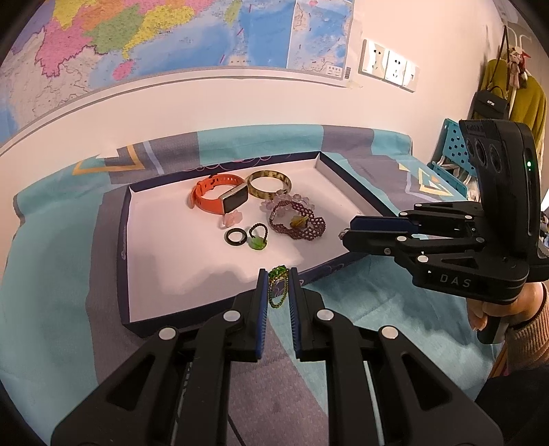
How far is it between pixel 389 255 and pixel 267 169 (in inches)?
8.68

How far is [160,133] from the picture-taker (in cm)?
29.2

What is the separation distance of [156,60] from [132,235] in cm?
25.9

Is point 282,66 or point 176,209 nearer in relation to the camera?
point 176,209

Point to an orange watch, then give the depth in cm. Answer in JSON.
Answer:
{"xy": [220, 197], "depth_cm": 22.6}

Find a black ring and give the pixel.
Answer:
[235,237]

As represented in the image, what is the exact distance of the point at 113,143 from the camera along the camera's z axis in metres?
0.258

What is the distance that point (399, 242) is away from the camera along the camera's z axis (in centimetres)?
12.5

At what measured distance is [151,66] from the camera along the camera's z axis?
211 millimetres

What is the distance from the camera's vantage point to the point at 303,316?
0.265 ft

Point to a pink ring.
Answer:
(232, 218)

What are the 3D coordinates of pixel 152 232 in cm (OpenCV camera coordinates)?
(-13.9, 1.2, 20.8)

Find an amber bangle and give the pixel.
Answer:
[269, 184]

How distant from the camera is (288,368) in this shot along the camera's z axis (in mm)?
132

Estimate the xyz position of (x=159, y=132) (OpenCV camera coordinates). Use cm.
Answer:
(-19.6, -14.8, 29.0)

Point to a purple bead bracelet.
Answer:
[297, 223]

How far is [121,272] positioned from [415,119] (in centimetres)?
79.7

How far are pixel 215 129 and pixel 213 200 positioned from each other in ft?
0.571

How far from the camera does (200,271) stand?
0.184 m

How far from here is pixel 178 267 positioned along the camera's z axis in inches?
7.19

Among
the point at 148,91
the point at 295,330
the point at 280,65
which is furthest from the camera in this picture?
the point at 280,65

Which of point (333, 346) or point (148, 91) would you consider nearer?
point (333, 346)

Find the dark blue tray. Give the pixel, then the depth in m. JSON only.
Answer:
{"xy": [124, 240], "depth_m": 0.167}
